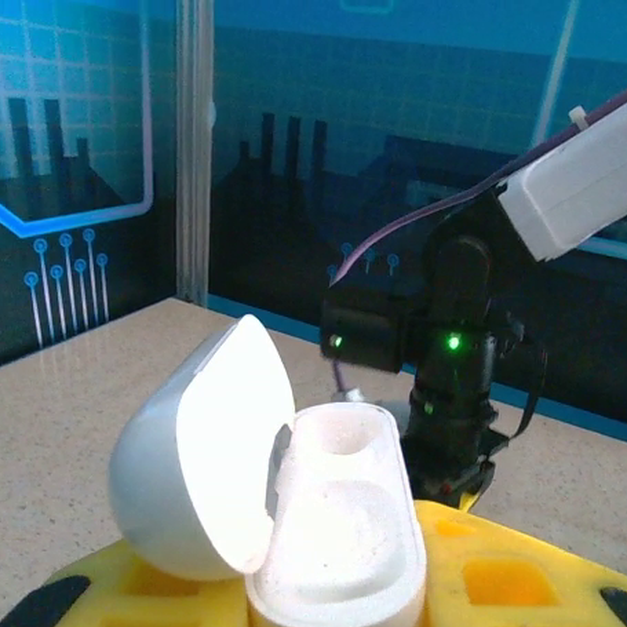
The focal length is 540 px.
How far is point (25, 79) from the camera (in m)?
0.59
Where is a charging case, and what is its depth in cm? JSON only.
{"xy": [324, 553], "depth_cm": 6.5}
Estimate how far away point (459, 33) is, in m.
0.63
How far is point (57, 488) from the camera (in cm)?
46.4
